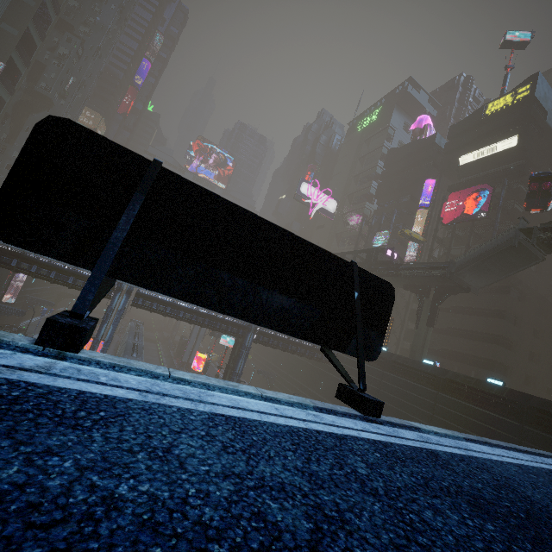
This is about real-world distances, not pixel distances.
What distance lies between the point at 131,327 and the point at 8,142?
5071 cm

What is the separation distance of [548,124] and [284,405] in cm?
5742

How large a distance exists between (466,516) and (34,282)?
57.4 metres

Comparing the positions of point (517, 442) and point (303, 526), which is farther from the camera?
point (517, 442)

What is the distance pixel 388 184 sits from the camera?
57188 mm

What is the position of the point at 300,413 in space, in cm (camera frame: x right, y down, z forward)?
(31, 176, 352)

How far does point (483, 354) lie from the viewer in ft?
104

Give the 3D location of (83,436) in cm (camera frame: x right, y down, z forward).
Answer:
(-113, 94, 161)

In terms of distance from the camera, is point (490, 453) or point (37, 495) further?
point (490, 453)

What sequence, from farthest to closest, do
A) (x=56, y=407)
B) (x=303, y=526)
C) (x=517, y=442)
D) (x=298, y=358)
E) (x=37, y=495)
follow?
1. (x=298, y=358)
2. (x=517, y=442)
3. (x=56, y=407)
4. (x=303, y=526)
5. (x=37, y=495)

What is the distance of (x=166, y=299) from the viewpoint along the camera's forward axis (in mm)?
27375

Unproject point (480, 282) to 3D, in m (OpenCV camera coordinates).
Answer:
(21.34, 0.67, 28.75)

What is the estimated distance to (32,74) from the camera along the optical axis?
58.8 metres

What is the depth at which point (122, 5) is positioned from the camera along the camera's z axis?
2662 inches

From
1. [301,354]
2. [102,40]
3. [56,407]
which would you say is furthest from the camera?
[102,40]

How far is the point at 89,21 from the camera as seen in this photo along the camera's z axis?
208 ft

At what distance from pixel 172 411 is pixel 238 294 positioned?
3093 millimetres

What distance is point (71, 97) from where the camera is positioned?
62.4 metres

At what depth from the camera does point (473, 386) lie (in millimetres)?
22406

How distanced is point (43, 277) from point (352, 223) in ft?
211

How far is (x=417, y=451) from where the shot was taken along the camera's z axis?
3598 mm

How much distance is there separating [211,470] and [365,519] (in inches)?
40.1

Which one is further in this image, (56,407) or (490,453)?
(490,453)
